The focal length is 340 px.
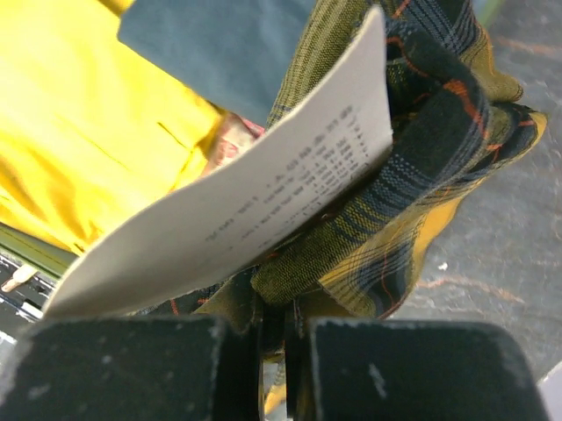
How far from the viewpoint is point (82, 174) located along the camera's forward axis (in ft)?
1.13

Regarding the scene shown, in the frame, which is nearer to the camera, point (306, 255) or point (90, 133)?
point (306, 255)

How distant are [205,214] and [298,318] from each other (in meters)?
0.03

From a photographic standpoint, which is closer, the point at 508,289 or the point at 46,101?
the point at 46,101

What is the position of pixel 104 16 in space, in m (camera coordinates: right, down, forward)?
(-0.152, -0.168, 0.291)

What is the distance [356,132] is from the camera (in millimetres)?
75

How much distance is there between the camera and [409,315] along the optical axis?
1.363 ft

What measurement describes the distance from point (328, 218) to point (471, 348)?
0.06 metres

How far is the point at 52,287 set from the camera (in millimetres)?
476

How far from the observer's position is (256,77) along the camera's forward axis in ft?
0.92

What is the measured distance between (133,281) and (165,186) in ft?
0.84

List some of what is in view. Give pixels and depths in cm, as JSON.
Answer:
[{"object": "paper tag", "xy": [255, 202], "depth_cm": 7.7}, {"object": "plaid shirt", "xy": [421, 175], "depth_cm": 8.3}]

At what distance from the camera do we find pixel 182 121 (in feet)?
1.00

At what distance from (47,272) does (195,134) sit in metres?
0.19

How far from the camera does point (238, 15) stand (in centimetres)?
27.6

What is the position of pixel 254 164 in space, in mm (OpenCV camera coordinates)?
(-5, -9, 69)

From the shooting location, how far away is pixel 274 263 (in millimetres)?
97

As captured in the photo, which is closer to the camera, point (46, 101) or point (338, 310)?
point (338, 310)
